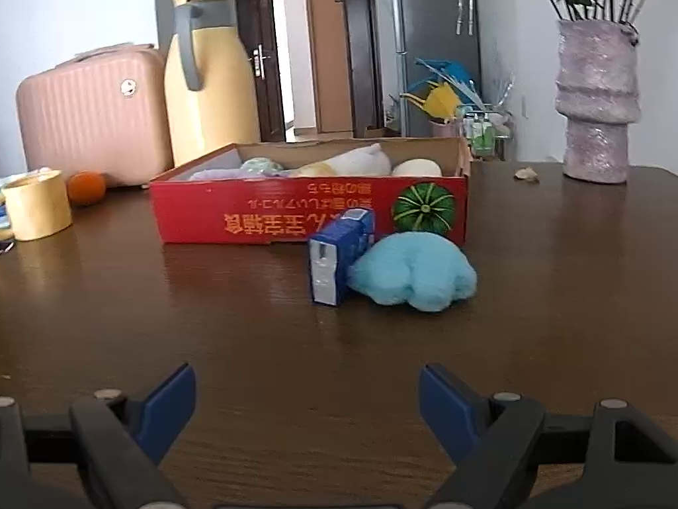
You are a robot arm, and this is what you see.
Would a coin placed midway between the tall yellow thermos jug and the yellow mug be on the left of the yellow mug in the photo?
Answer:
no
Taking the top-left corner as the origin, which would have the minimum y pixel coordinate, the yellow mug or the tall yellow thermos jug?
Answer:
the tall yellow thermos jug
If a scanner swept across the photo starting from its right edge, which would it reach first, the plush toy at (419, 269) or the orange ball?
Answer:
the plush toy
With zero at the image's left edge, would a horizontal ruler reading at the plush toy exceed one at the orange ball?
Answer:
yes
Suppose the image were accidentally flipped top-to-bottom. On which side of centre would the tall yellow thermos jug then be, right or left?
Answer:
left
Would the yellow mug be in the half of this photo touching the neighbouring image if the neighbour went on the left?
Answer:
yes
